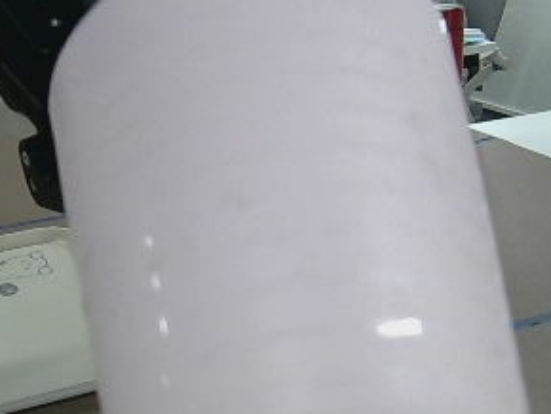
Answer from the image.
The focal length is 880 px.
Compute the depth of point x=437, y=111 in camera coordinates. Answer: I'd estimate 17.6 cm.
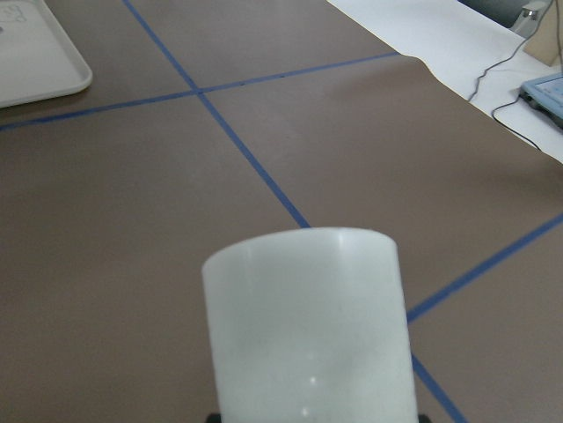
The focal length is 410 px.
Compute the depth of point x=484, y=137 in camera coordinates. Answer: I'd estimate 59.5 cm.
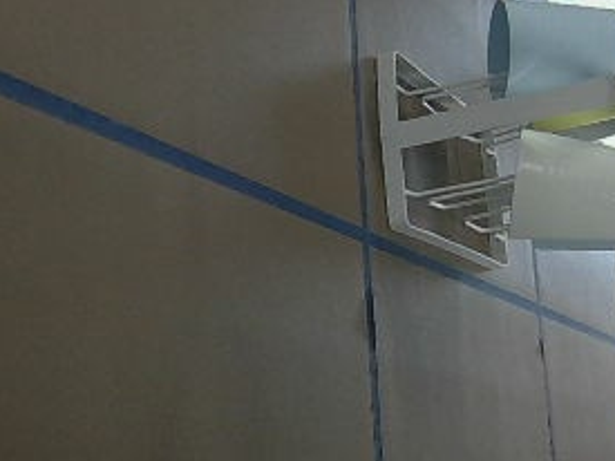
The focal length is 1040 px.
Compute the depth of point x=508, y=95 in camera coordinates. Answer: I'd estimate 72.2 cm.
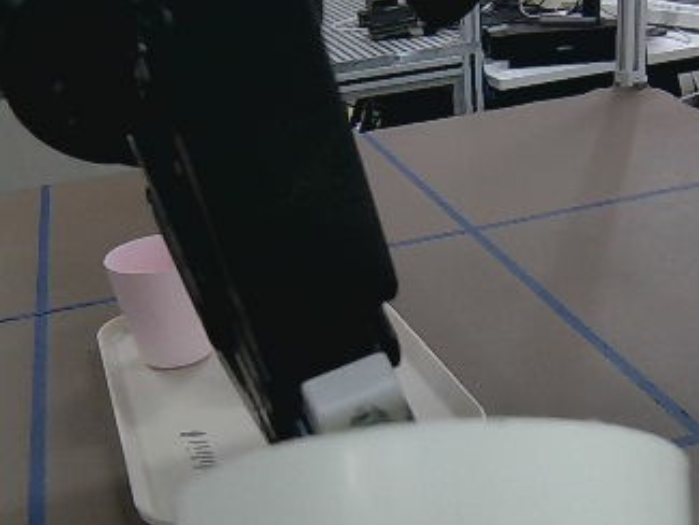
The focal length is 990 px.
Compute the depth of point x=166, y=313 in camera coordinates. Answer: I'd estimate 73.1 cm.
